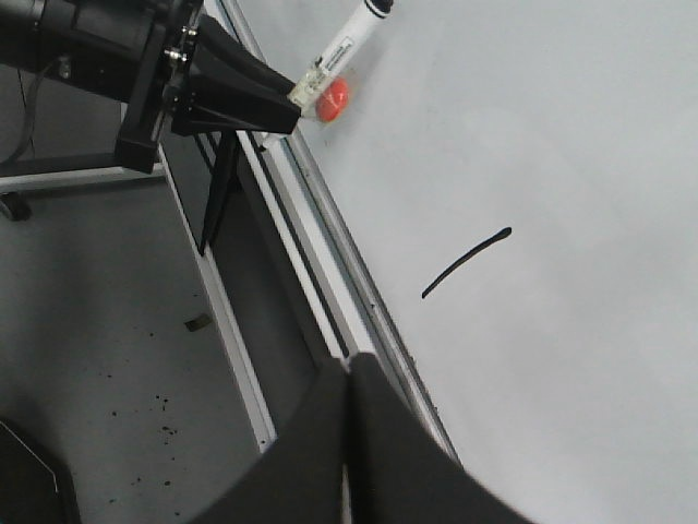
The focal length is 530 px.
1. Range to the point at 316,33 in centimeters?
Looks like 38.9 cm.
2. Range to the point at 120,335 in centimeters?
Looks like 116.4 cm.
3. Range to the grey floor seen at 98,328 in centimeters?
Looks like 115.7 cm.
